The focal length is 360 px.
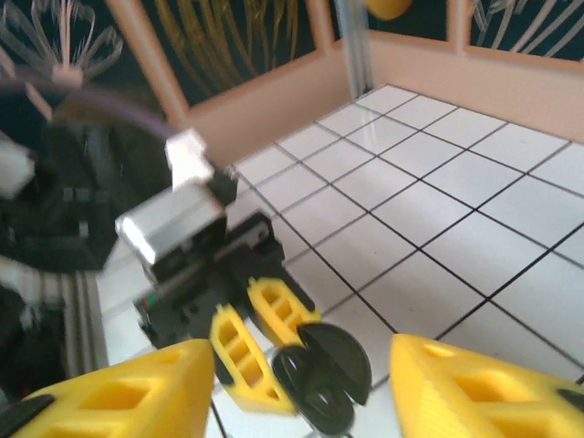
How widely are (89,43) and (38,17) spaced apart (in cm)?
6.9

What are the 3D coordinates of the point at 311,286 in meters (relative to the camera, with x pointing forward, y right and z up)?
(0.454, 0.025, -0.081)

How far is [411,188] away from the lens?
53.8cm

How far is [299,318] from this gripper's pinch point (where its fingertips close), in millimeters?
105

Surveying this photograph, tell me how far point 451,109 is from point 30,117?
2.394ft

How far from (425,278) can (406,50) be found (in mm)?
506

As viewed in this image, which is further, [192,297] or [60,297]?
[60,297]

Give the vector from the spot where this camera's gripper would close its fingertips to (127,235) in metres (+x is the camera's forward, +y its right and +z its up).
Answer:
(0.055, -0.070, 0.029)

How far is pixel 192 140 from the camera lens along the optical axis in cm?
18.0

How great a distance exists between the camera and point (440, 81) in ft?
2.221

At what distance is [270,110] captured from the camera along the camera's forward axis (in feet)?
2.580

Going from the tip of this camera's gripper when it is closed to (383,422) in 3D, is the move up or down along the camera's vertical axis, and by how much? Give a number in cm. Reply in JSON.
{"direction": "down", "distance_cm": 14.5}

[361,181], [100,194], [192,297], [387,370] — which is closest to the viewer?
[192,297]

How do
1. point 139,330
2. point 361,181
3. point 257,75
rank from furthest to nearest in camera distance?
point 257,75 > point 361,181 > point 139,330

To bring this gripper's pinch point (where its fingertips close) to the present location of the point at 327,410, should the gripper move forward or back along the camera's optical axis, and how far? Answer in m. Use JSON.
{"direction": "forward", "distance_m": 0.064}

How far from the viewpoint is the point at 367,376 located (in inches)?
6.22

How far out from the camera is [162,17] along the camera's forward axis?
0.611 metres

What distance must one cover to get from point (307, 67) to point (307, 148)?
214 millimetres

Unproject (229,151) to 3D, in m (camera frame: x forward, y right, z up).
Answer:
(0.779, -0.134, 0.153)

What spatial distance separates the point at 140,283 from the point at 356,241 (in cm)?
32.5

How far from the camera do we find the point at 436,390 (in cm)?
6.3

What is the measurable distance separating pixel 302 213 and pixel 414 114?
12.48 inches

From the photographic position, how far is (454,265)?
1.382ft

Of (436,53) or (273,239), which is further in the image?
(436,53)

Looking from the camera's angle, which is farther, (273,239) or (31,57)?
(31,57)

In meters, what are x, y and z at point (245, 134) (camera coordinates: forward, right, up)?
(0.781, -0.101, 0.191)

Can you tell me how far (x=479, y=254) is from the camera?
42.5 cm
